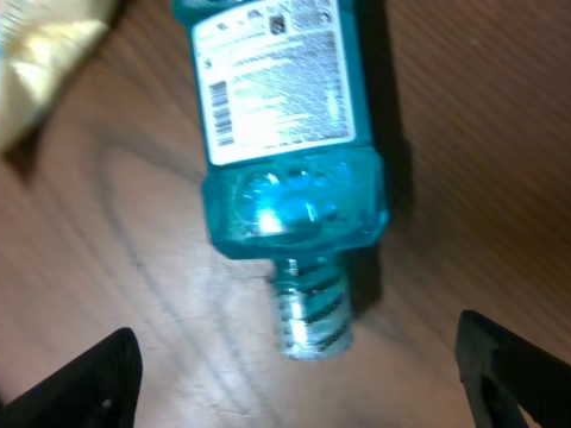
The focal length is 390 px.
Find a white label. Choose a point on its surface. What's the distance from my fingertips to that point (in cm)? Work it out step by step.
Where the fingertips would meet: at (284, 354), depth ≈ 9.5 cm
White label: at (269, 49), depth ≈ 12.8 cm
Ahead = object depth - fingertip depth = 12.8 - 9.5 = 3.3 cm
Right of the fingertips ≈ -0.5 cm
Down from the fingertips ≈ -8.9 cm
Straight-line distance = √(ahead² + right² + down²) = √(3.3² + (-0.5)² + (-8.9)²) = 9.5 cm
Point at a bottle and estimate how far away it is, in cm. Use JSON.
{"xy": [295, 207], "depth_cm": 13.2}
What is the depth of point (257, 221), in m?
0.135
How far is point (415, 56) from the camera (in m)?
0.159
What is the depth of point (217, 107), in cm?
13.7
